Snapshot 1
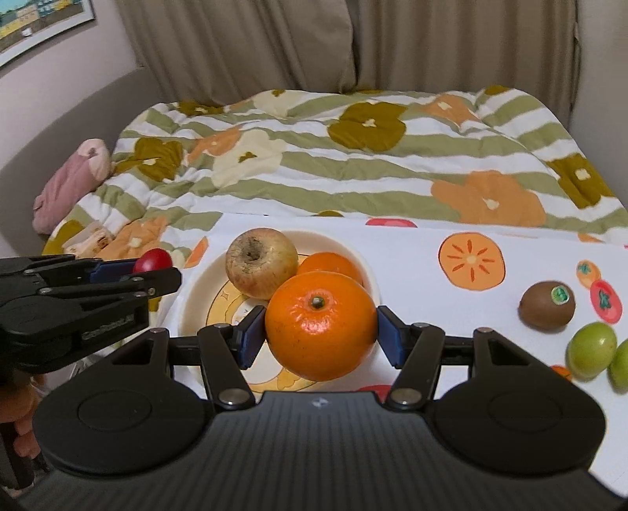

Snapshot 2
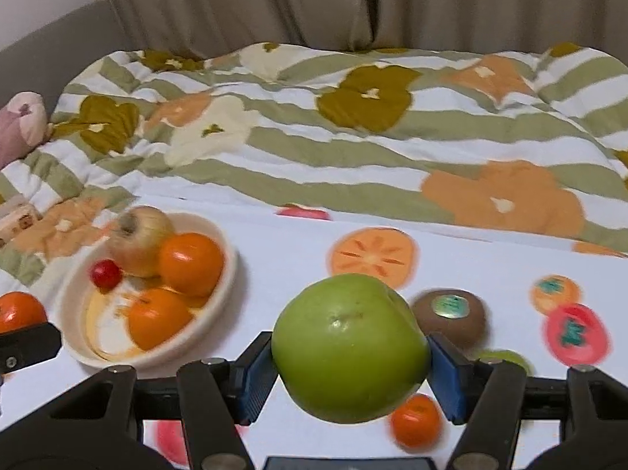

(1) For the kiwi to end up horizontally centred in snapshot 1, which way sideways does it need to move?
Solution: left
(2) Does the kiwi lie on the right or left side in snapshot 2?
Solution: right
